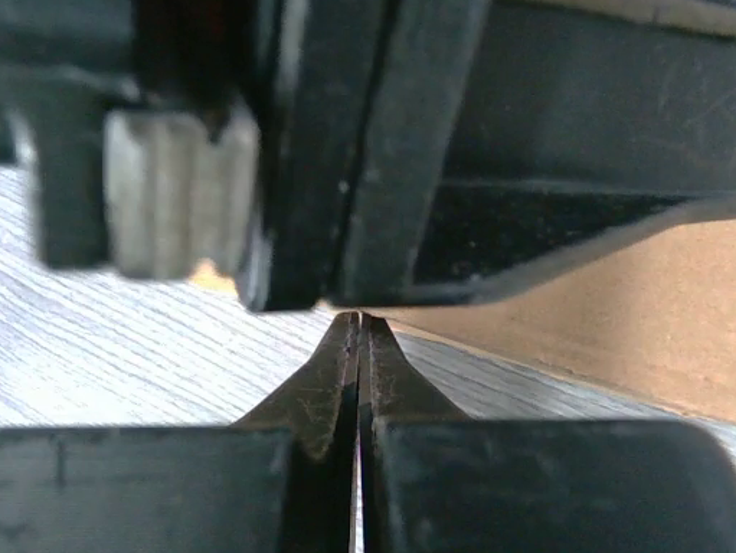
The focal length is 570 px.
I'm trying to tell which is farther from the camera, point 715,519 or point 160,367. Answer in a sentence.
Point 160,367 is the more distant one.
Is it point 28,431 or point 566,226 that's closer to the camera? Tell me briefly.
Should be point 28,431.
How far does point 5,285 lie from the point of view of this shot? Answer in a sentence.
The camera is 258 millimetres from point 5,285.
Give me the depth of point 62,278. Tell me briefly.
Estimated at 243 millimetres.
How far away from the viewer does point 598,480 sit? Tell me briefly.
33 millimetres or so.
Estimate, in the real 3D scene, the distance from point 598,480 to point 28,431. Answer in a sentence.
They're about 35 millimetres apart.
